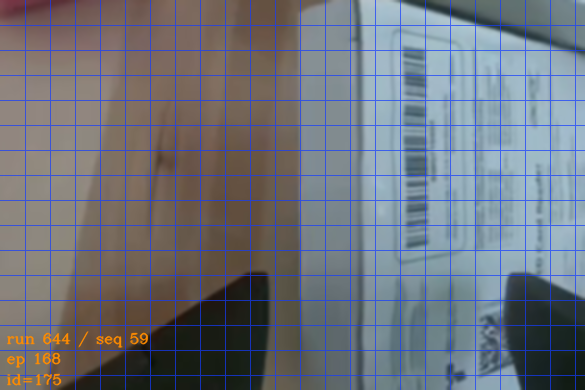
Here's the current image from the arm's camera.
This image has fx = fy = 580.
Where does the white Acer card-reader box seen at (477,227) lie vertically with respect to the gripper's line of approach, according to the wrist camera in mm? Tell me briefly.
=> Just 9 millimeters up.
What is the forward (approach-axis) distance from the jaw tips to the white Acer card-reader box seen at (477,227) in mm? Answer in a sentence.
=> The white Acer card-reader box seen at (477,227) is 10 millimeters ahead.
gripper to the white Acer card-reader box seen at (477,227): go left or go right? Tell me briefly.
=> The white Acer card-reader box seen at (477,227)? right.
